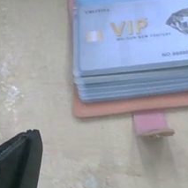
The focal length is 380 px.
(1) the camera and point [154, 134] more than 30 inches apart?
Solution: no
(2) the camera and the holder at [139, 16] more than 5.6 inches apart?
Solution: yes
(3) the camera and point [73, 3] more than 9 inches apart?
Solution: yes
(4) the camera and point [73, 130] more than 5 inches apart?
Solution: yes
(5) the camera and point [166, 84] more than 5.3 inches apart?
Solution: yes
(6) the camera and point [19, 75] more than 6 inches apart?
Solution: yes
